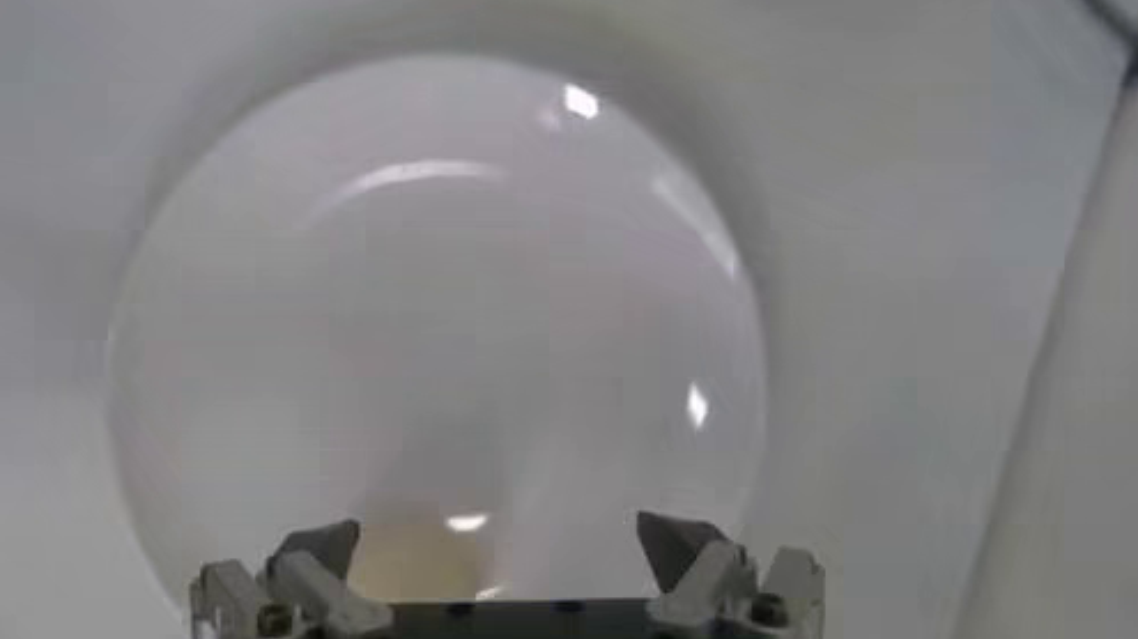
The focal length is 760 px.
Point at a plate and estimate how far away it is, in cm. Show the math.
Pixel: (433, 327)
Opposite edges: (111, 326), (759, 326)
Span in the image = 759 - 111 = 648 px
Real span ≈ 31.1 cm
Distance = focal length × real span / span in the image = 760 × 31.1 / 648 = 36.5 cm
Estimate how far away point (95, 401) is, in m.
0.35
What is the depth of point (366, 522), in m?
0.38
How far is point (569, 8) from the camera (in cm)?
37.9
